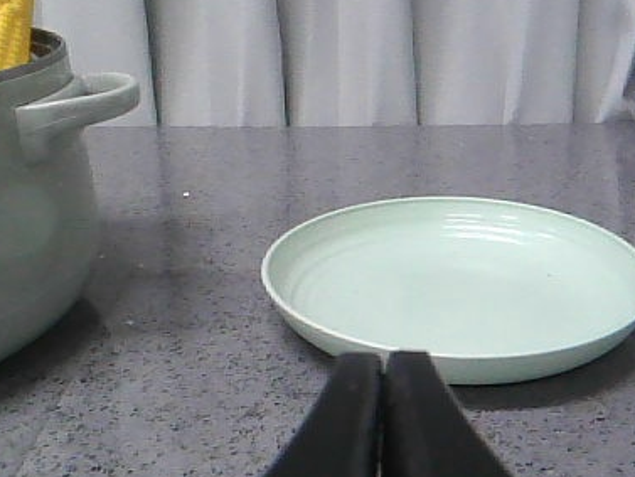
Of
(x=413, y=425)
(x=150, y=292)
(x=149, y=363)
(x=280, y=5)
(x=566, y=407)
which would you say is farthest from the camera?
(x=280, y=5)

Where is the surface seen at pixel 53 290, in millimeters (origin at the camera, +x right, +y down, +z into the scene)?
(-119, 23, 393)

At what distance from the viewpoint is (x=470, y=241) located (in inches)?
19.61

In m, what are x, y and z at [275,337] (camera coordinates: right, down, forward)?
(-0.021, 0.050, 0.423)

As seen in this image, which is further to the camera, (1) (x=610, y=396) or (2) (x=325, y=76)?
(2) (x=325, y=76)

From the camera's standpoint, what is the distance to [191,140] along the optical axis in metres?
0.777

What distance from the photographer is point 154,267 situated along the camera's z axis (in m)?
0.512

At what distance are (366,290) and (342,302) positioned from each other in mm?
18

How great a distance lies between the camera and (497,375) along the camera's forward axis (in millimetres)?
349

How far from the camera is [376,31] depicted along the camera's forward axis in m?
0.786

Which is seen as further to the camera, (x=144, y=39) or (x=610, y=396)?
(x=144, y=39)

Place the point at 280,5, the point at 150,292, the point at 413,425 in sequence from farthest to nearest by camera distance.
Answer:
the point at 280,5 → the point at 150,292 → the point at 413,425

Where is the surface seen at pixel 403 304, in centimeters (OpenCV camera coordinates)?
(4.5, 3.5, 43.7)

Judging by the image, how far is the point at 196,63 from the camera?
82.0 cm

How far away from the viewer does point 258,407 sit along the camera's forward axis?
0.367 meters

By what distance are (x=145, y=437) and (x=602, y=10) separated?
62.5 cm

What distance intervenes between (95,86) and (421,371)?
0.340 metres

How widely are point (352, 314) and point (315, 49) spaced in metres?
0.444

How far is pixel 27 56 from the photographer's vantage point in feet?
1.396

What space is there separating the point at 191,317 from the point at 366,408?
13.99 inches

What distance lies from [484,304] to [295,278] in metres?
0.101

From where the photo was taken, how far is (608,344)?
0.360 meters

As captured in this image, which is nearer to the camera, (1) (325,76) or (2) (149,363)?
(2) (149,363)
